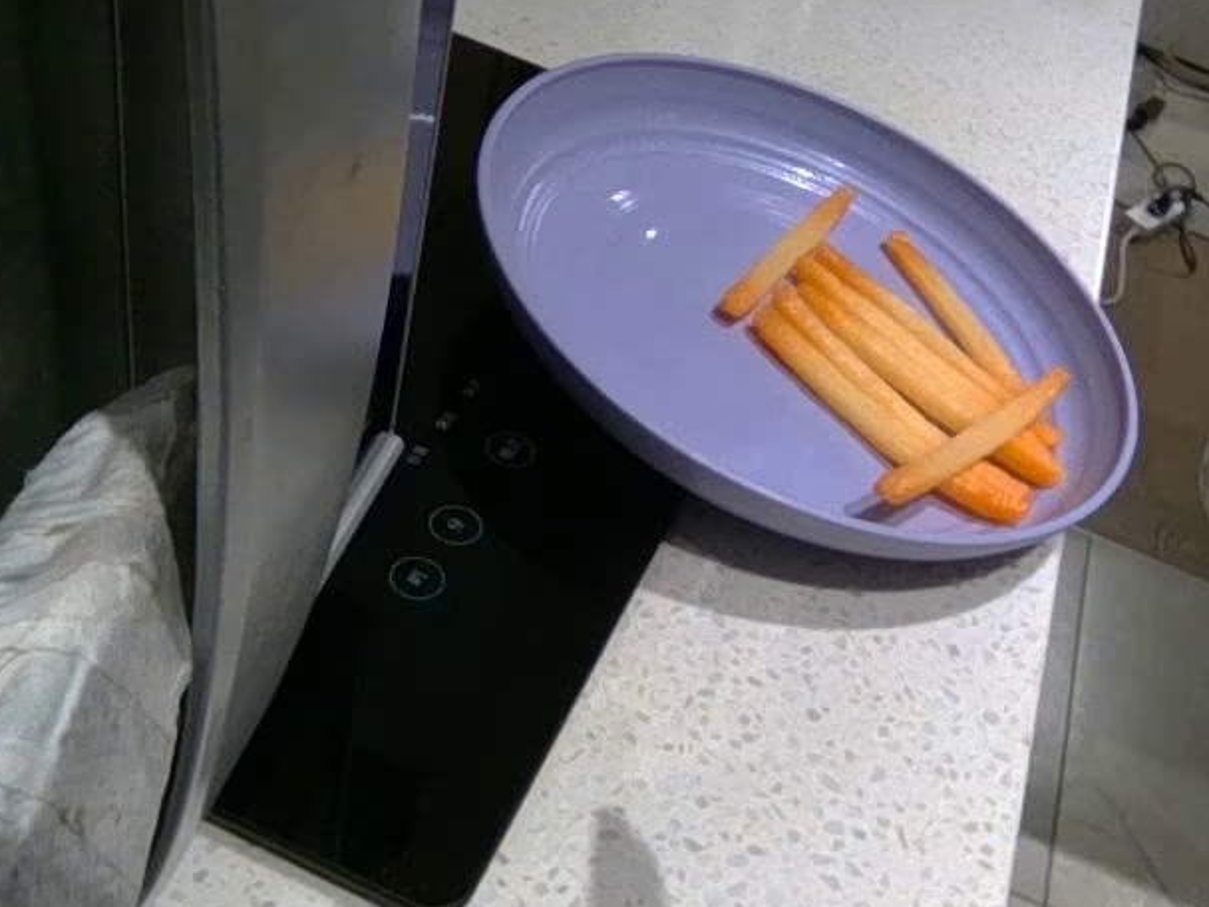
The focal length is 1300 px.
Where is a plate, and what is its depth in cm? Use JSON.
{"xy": [655, 164], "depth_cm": 40.2}
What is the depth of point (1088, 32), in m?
0.625
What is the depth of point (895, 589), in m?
0.328
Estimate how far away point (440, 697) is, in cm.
26.6
